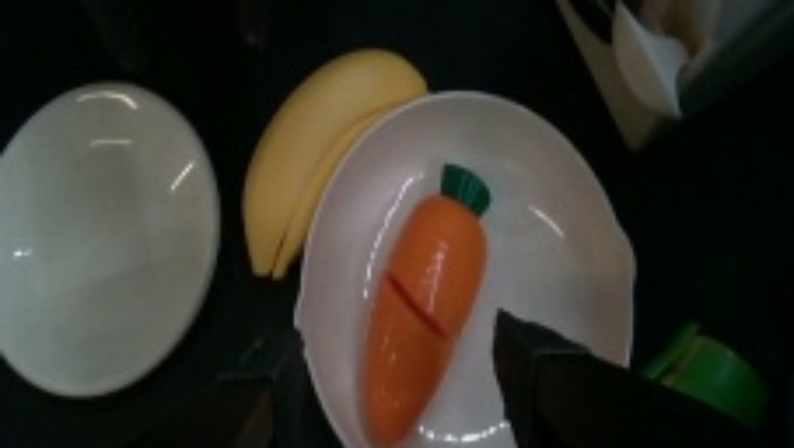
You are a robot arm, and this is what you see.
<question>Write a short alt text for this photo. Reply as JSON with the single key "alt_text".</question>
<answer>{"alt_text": "A toy carrot in a pale bowl, with a yellow banana and a white dish beside it on a dark surface"}</answer>
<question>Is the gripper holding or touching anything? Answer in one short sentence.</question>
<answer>The gripper doesn't appear to be holding anything; its jaws are open above the bowl with the carrot.</answer>
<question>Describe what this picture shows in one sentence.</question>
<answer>Dark gripper jaws reach over a pale bowl holding an orange toy carrot, with a yellow banana, a white dish and a green object nearby on a dark surface.</answer>
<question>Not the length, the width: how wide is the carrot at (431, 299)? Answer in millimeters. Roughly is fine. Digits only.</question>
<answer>32</answer>
